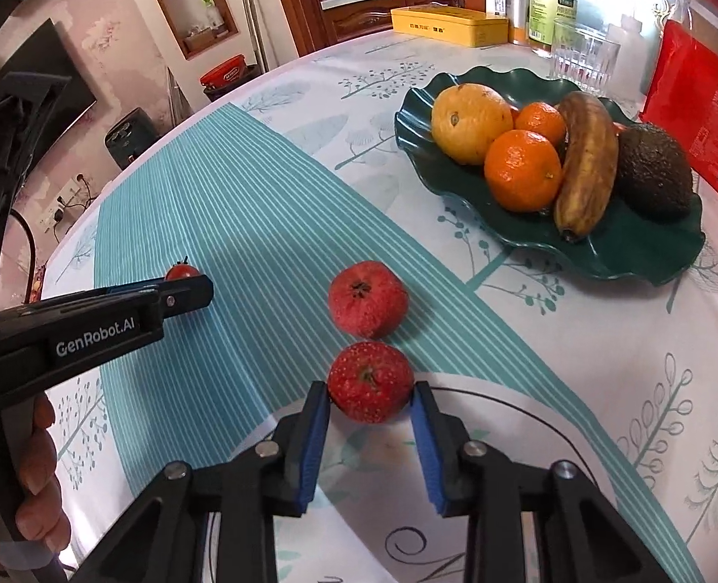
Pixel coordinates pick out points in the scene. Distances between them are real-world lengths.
the spot at pixel (x=350, y=195) distance from the spot at pixel (x=353, y=435) = 14.1 cm
farther object (the spot at pixel (x=390, y=525) | the spot at pixel (x=331, y=340)) = The spot at pixel (x=331, y=340)
the spot at pixel (x=226, y=394) compared to the spot at pixel (x=460, y=400), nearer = The spot at pixel (x=460, y=400)
estimated depth of the spot at pixel (x=350, y=195) = 19.2 cm
the spot at pixel (x=331, y=340)–the spot at pixel (x=390, y=525) distance = 8.9 cm
